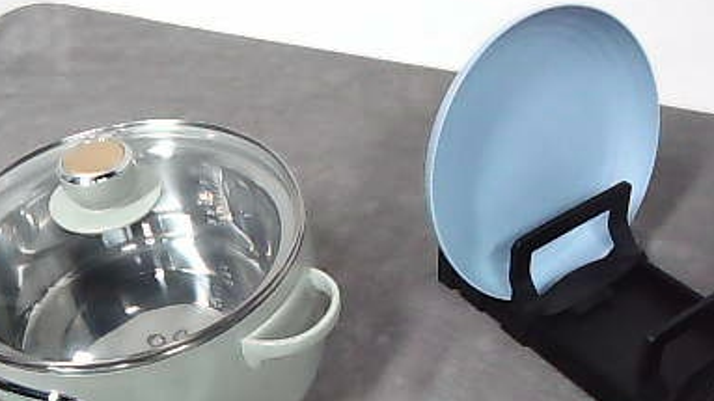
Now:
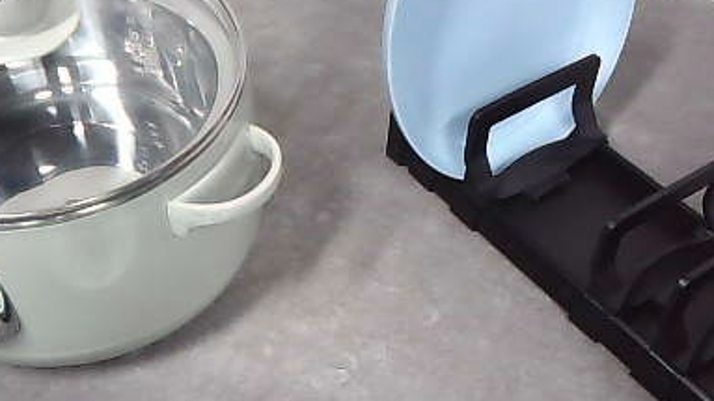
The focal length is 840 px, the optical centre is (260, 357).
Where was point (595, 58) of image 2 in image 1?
[626, 185]
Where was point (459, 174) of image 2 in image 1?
[506, 295]
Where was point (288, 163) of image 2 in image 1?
[347, 294]
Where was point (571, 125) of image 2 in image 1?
[609, 245]
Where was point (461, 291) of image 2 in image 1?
out of view
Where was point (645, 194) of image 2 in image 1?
[686, 305]
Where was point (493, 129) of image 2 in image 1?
[535, 254]
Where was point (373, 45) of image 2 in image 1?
[421, 181]
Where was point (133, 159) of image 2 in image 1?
[208, 297]
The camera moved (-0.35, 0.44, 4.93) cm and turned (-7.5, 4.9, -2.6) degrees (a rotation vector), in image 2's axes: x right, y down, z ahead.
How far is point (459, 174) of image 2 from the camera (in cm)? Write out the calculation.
Match in image 1: (506, 295)
Lens distortion: small
Without the rotation = (506, 295) rotated by (7.5, -4.9, 2.6) degrees = (438, 195)
Parallax in x = 438 - 459 = -21 px
Pixels from centre = 438 - 260 = 178 px
Depth = (focal length * move right - pixels from centre * move ahead) / parallax = (840 * (-0.35) - 178 * 4.93) / (-21) = (-294 - 877.54) / (-21) = -1171.54 / (-21) = 55.8 cm
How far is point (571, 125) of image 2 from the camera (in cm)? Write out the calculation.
Match in image 1: (609, 245)
Lens distortion: small
Without the rotation = (609, 245) rotated by (7.5, -4.9, 2.6) degrees = (542, 150)
Parallax in x = 542 - 571 = -29 px
Pixels from centre = 542 - 260 = 282 px
Depth = (focal length * move right - pixels from centre * move ahead) / parallax = (840 * (-0.35) - 282 * 4.93) / (-29) = (-294 - 1390.26) / (-29) = -1684.26 / (-29) = 58.1 cm
